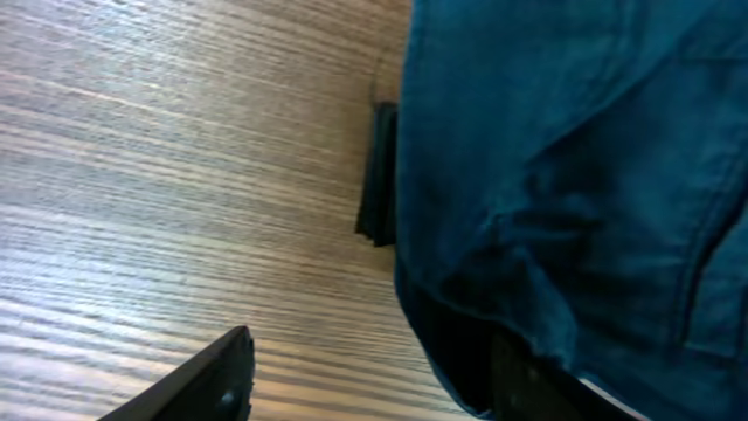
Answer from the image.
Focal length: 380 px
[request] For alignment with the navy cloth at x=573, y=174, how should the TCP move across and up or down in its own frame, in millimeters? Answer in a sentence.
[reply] To line the gripper up with the navy cloth at x=573, y=174 in its own frame, it should move 61 millimeters to the right and 32 millimeters up.
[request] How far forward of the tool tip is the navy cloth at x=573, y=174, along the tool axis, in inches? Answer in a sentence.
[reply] To be level with the navy cloth at x=573, y=174, the gripper must still advance 1.5 inches.
